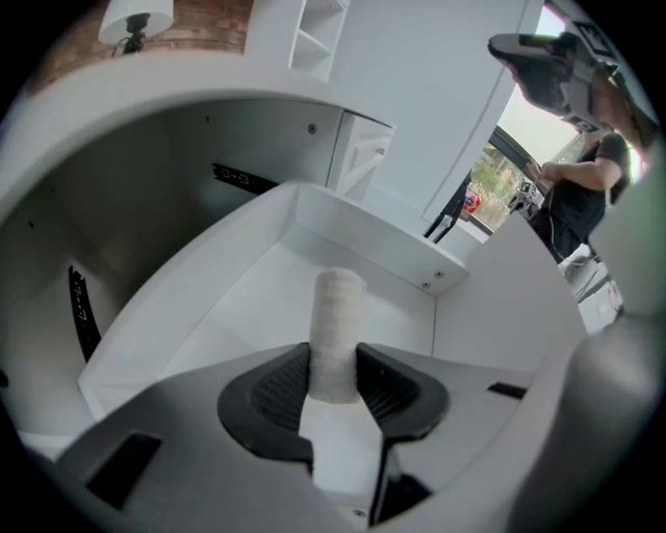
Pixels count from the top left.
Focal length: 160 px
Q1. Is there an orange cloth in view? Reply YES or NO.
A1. NO

Q2. small white cylinder visible? Reply YES or NO.
A2. YES

Q3. From this vantage point, how far off is the spot at <400, 177>? (Unit: cm) Round it.
A3. Estimated at 87 cm.

